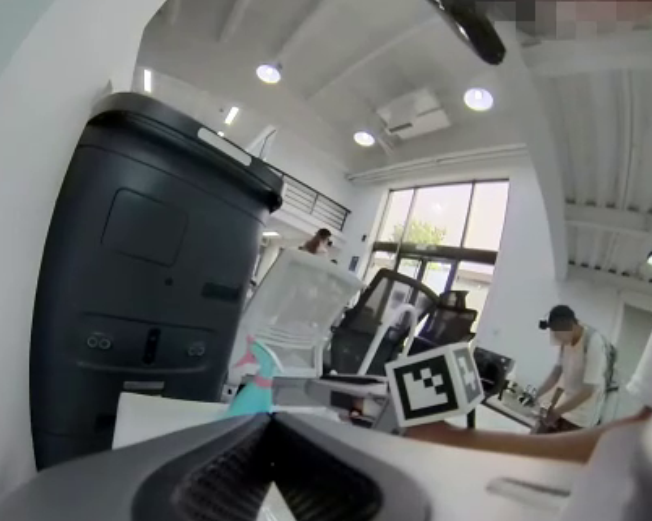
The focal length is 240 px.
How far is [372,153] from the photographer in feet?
22.463

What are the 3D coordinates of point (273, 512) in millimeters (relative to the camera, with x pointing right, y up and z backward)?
(-51, -332, -219)

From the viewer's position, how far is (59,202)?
0.281 m

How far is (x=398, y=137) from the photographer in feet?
19.977

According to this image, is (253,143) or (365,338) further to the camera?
(253,143)

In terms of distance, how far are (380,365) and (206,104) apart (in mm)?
6494

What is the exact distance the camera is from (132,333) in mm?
385

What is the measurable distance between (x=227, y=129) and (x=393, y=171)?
429.3 cm

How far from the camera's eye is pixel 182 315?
0.478 metres

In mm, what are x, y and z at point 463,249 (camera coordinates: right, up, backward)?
(2942, 290, -5163)

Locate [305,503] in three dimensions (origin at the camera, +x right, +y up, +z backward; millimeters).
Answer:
(-2, -95, -69)

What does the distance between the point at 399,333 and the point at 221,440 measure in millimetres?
1359

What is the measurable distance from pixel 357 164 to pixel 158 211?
738.6cm

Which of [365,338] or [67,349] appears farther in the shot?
[365,338]

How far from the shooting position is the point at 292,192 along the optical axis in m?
6.347

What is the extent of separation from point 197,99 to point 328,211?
4.501m

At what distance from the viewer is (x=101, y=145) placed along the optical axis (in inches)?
12.59

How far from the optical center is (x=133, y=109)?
308 mm

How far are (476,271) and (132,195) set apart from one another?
18.691 feet

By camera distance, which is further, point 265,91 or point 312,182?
point 312,182

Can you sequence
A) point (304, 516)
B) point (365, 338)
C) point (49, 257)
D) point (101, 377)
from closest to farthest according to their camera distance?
point (304, 516)
point (49, 257)
point (101, 377)
point (365, 338)

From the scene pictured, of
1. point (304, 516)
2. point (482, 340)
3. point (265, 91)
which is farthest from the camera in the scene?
point (265, 91)

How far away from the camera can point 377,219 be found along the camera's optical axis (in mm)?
6843
